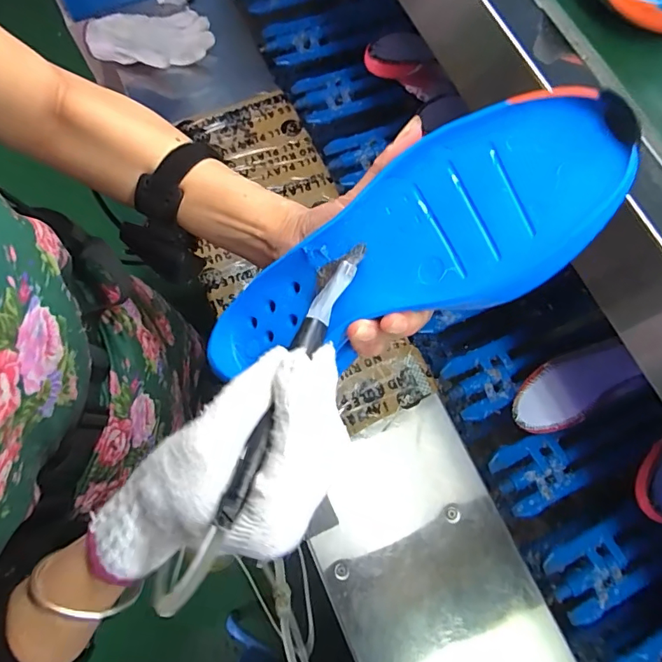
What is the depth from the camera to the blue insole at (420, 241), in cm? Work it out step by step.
Edges: (208, 349), (640, 132)
Real span parallel to the image plane ≈ 28.1 cm
Span in the image = √((640 - 208)² + (349 - 132)²) = 483 px
Focal length ≈ 470 px
Depth = focal length × real span / span in the image = 470 × 28.1 / 483 = 27.3 cm
